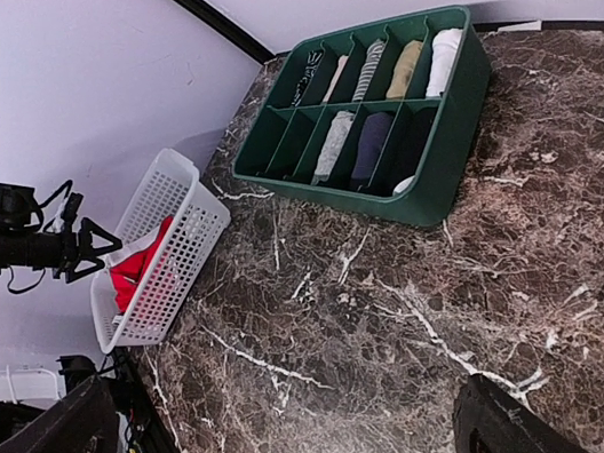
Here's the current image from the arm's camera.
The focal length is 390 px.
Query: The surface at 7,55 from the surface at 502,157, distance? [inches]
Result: About 33 in.
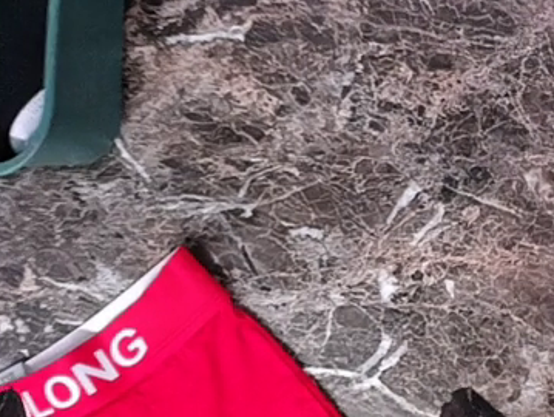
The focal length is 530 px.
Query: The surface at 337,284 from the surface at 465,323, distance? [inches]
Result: About 3 in.
